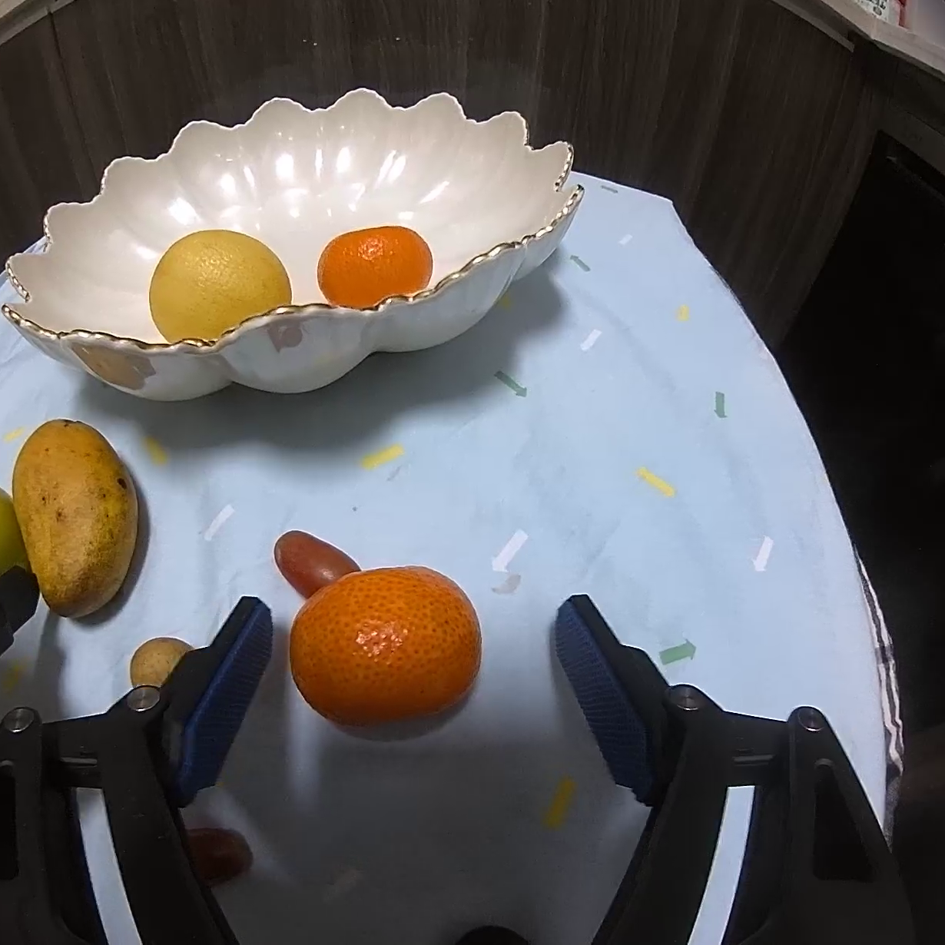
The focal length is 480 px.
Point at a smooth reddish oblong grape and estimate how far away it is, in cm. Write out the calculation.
Pixel: (313, 562)
Endpoints: (287, 583), (330, 543)
Apparent span = √((330 - 287)² + (583 - 543)²) = 59 px
True span ≈ 1.7 cm
Distance = focal length × true span / apparent span = 480 × 1.7 / 59 = 13.8 cm
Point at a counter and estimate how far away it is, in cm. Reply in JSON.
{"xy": [622, 439], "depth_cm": 16.3}
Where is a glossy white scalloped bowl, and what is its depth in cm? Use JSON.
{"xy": [330, 177], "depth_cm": 26.7}
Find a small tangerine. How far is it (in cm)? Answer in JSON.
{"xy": [374, 266], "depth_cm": 16.7}
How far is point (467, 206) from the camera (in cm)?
23.6
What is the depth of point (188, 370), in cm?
12.9
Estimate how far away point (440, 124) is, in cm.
24.1
